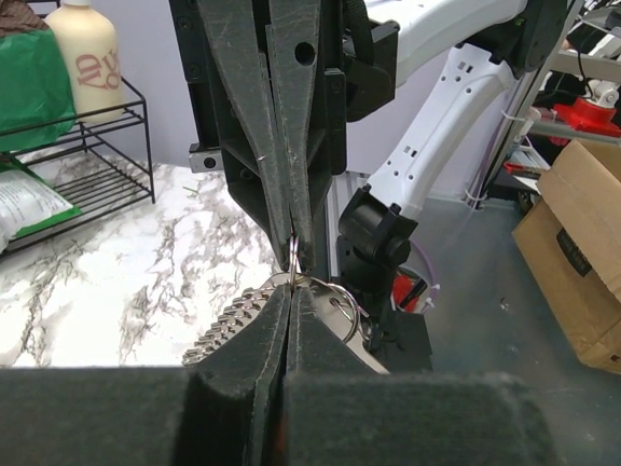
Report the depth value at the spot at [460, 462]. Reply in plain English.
The spot at [460, 462] is at a depth of 2.9 cm.
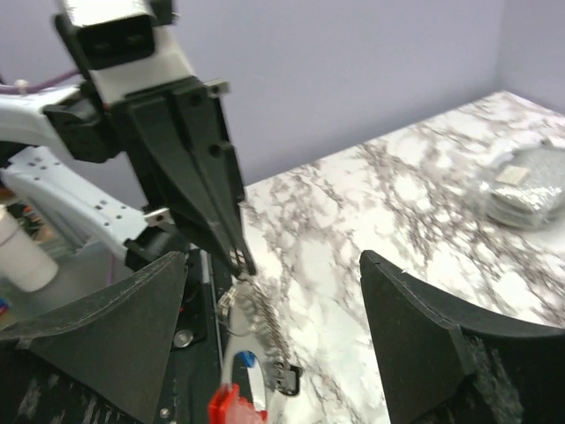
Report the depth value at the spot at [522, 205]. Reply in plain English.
The spot at [522, 205] is at a depth of 47.3 cm.
